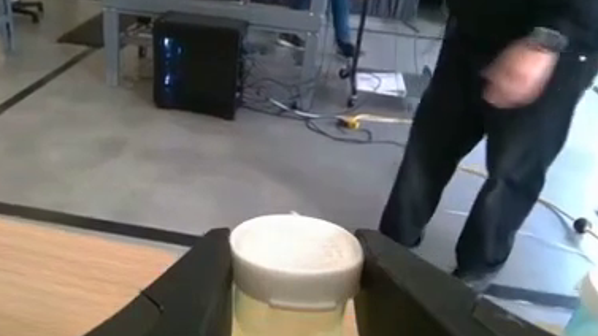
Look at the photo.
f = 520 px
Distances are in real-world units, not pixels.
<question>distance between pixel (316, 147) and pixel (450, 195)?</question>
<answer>about 71 centimetres</answer>
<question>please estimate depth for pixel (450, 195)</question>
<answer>about 251 centimetres</answer>
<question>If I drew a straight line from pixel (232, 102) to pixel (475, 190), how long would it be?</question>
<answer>about 137 centimetres</answer>
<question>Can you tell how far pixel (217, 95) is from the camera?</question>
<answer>about 293 centimetres</answer>
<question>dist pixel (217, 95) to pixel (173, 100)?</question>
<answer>about 27 centimetres</answer>
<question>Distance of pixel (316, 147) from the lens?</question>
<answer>about 275 centimetres</answer>
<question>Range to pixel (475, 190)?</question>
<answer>about 259 centimetres</answer>
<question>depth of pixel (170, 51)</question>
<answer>about 284 centimetres</answer>
